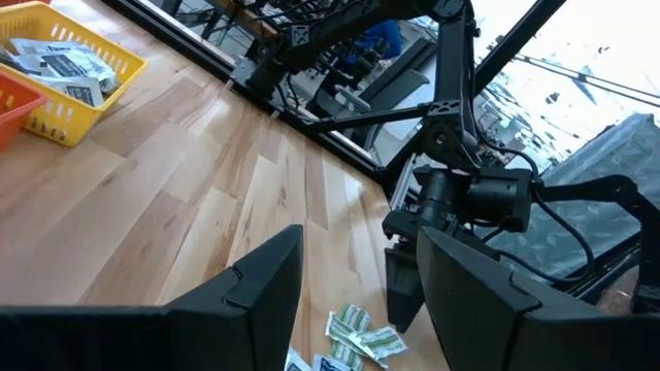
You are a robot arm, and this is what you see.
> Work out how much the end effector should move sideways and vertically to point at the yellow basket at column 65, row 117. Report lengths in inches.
left: 9.5 inches; up: 0.6 inches
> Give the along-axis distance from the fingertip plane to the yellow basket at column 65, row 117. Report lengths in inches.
around 7.6 inches
